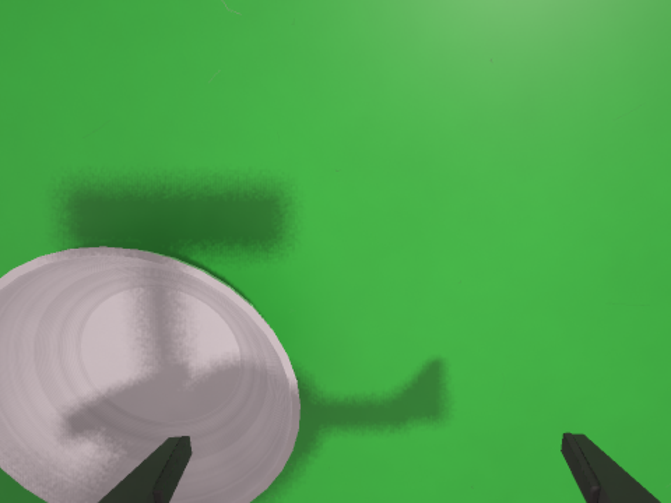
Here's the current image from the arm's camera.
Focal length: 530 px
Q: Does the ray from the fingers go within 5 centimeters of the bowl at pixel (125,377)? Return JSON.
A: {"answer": false}
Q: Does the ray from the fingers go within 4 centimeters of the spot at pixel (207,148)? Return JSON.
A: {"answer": false}
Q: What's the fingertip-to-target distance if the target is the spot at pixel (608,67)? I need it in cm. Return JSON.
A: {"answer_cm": 15}
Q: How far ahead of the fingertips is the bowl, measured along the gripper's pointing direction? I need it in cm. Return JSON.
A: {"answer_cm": 8}
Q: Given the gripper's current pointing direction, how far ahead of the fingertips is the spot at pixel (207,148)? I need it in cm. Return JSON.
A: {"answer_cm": 8}
